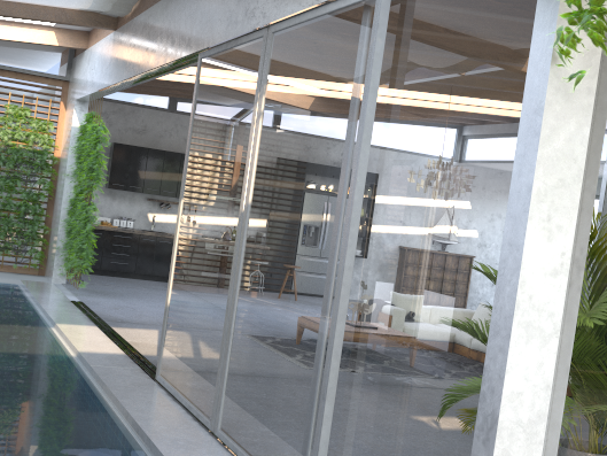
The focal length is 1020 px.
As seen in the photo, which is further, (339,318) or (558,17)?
(339,318)

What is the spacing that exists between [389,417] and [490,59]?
5.44ft

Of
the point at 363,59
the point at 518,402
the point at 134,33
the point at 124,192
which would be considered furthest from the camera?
the point at 124,192

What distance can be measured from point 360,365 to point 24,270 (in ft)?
39.8

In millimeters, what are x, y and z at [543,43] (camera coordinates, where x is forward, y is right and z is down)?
(3622, 859, -661)

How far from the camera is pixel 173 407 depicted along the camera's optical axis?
754 centimetres

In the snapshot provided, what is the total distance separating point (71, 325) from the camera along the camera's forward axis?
36.4 feet

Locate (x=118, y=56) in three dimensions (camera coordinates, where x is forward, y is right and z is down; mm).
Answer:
(12156, -2162, -2004)

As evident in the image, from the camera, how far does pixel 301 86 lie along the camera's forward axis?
19.8 feet

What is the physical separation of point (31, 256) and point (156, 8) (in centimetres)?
686

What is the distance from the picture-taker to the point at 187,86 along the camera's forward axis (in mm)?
16633

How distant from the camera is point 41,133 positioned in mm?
16016

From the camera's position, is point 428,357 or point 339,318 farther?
point 339,318

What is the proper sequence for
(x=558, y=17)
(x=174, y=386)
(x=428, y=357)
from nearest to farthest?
1. (x=558, y=17)
2. (x=428, y=357)
3. (x=174, y=386)

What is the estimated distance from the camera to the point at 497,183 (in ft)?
13.0

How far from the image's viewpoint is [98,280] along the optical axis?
16.7 m

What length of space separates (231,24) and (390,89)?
9.41 ft

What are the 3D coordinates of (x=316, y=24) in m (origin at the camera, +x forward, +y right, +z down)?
(5.93, 0.08, -1.17)

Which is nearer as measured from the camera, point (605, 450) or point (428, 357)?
point (605, 450)

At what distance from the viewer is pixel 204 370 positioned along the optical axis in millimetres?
7206

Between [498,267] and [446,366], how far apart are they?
2.10ft

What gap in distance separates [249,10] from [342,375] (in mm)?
3107

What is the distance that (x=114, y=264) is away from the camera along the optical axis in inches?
698
